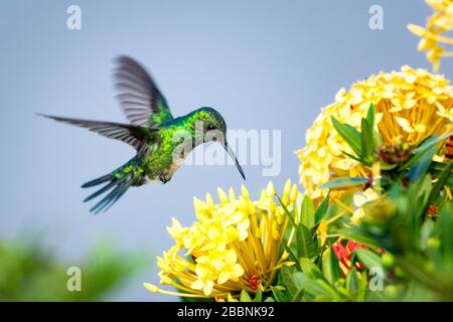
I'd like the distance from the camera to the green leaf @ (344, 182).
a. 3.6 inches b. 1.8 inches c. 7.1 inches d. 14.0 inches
d.
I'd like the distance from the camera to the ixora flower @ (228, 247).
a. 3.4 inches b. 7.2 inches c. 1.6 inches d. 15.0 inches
d.
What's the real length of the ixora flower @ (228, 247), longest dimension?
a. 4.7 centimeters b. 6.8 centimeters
b.
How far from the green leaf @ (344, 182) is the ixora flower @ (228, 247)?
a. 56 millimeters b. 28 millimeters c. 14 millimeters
a.
